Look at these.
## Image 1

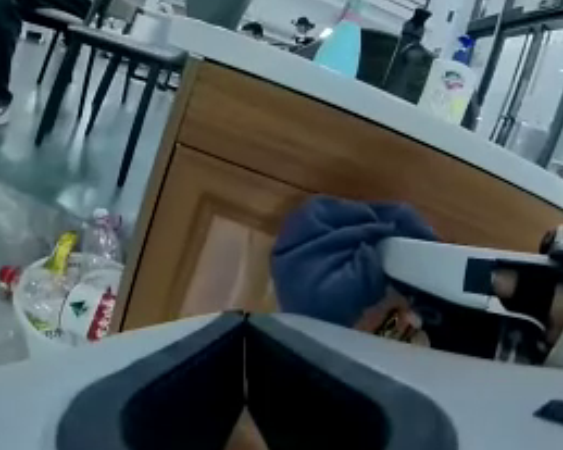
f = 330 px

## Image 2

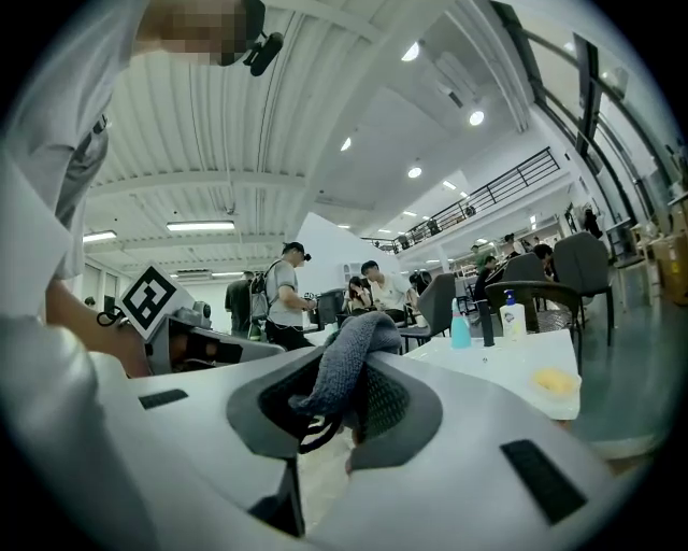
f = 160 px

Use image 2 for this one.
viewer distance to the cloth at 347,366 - 0.08 meters
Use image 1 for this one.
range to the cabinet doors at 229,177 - 0.27 meters
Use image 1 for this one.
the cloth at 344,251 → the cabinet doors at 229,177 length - 0.11 meters
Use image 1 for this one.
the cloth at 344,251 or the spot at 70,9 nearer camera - The cloth at 344,251
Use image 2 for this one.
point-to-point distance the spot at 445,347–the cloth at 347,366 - 0.75 meters
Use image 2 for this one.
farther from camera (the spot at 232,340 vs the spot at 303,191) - The spot at 303,191
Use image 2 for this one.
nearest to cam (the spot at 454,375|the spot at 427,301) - The spot at 454,375
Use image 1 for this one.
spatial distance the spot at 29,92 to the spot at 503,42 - 5.42 meters
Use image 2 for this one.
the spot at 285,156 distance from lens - 1.78 meters
